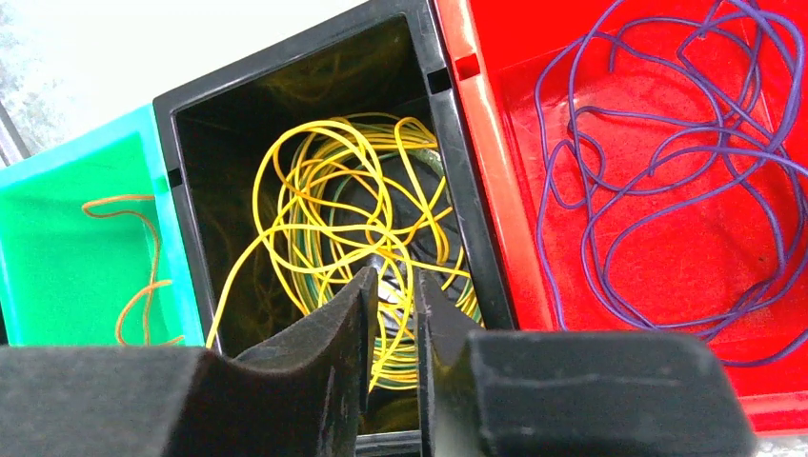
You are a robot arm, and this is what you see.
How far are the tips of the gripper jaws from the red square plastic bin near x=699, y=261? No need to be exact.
The distance separating the red square plastic bin near x=699, y=261 from the fingertips is 13 centimetres.

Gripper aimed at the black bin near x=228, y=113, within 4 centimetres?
No.

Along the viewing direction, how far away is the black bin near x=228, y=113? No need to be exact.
Seen from the camera, the black bin near x=228, y=113 lies at a depth of 17 centimetres.

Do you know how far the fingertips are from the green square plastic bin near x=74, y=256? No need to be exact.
Right now, the green square plastic bin near x=74, y=256 is 20 centimetres from the gripper tips.

